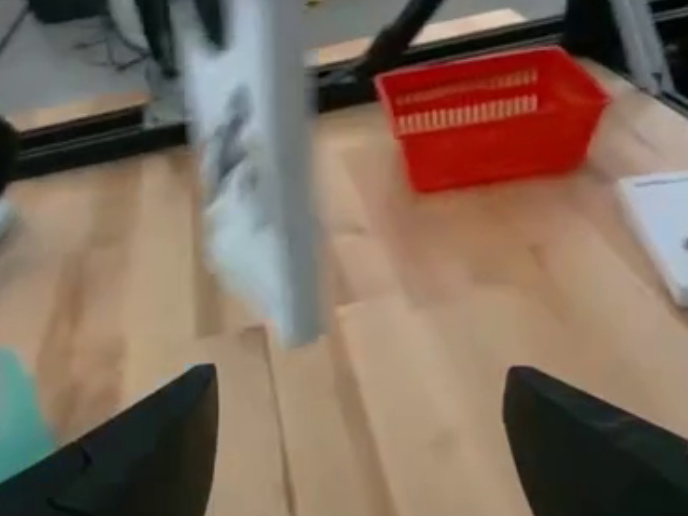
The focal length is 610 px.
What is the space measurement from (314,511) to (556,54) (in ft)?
1.568

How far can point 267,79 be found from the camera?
0.197m

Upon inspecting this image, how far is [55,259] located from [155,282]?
0.116m

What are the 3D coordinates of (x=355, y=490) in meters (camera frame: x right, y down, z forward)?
(0.005, 0.118, 0.301)

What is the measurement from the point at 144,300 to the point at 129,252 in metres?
0.079

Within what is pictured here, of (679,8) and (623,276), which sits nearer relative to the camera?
(623,276)

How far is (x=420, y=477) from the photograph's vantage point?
303 millimetres

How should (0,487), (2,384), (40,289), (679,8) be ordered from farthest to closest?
1. (679,8)
2. (40,289)
3. (2,384)
4. (0,487)

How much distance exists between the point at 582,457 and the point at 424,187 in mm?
455

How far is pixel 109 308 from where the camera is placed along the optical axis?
17.80 inches

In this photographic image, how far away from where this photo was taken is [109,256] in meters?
0.513

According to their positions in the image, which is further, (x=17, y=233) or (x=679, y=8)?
(x=679, y=8)

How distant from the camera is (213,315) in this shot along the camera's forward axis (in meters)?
0.429

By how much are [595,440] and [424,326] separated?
1.039 ft

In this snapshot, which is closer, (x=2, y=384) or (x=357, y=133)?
(x=2, y=384)

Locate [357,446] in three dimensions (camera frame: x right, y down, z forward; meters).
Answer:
(0.007, 0.102, 0.323)

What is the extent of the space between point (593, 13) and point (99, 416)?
2.144ft

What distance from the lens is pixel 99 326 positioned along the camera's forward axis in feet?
1.424

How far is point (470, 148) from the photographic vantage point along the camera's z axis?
0.505m

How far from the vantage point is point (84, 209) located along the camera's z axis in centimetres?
58.9

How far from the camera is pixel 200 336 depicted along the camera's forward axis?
413 millimetres

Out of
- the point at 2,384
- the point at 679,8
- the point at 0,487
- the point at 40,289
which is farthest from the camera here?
the point at 679,8

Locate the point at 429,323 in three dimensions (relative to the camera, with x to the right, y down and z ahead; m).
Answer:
(0.055, 0.043, 0.398)
